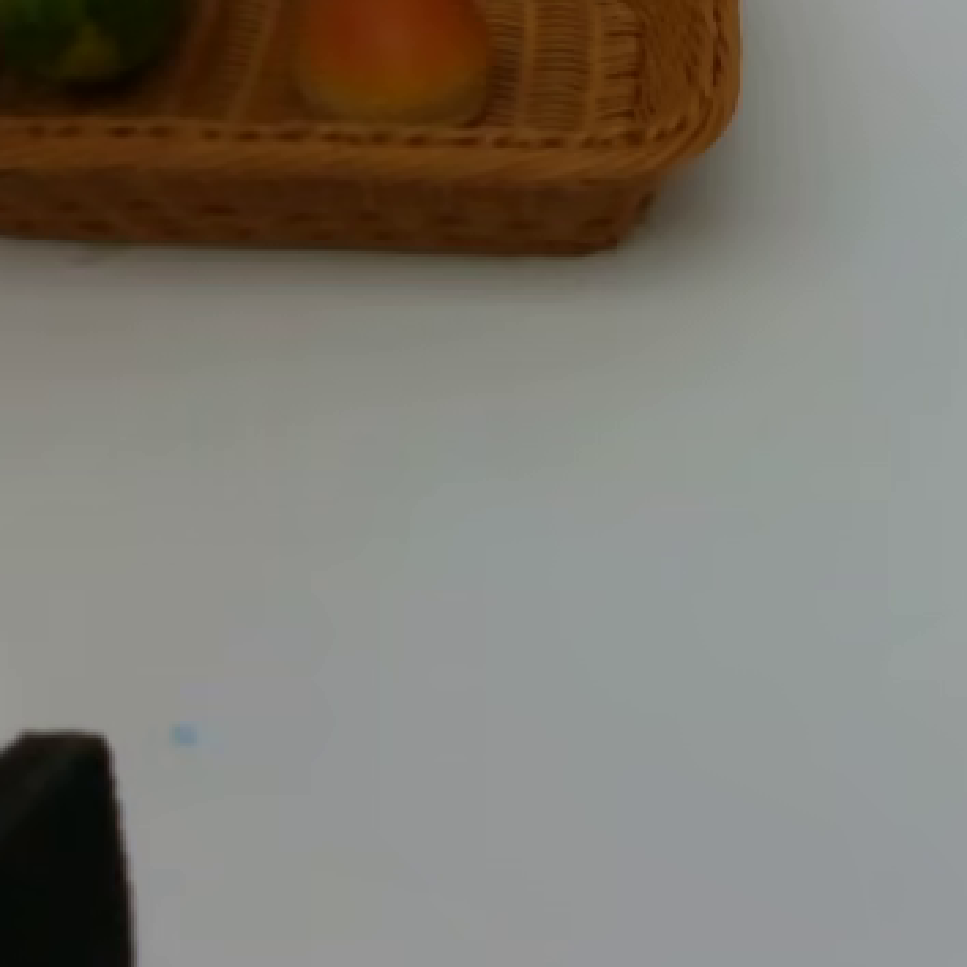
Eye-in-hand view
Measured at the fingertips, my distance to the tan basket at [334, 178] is 41.0 cm.
